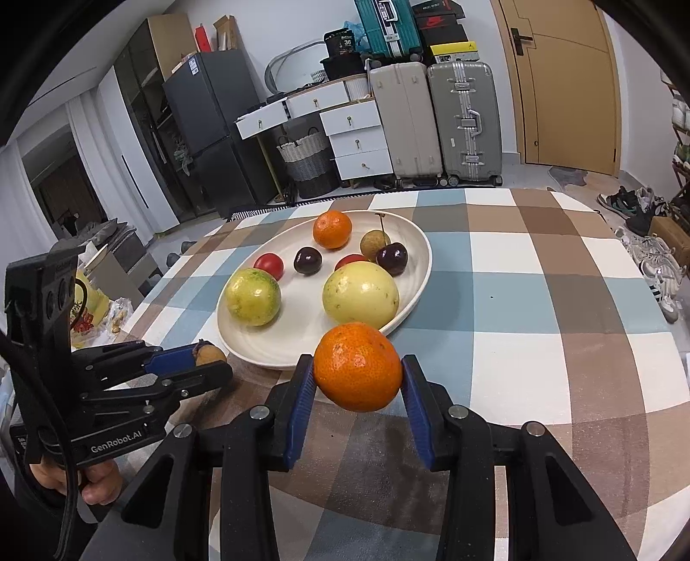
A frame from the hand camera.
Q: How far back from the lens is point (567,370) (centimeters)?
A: I'd say 12.4cm.
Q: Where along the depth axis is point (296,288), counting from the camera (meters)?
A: Approximately 0.250m.
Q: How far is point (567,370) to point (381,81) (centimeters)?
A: Straight line: 149.9cm.
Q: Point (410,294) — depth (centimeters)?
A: Depth: 19.8cm.
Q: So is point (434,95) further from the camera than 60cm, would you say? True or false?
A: True
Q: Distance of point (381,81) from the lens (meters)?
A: That's 1.037m.
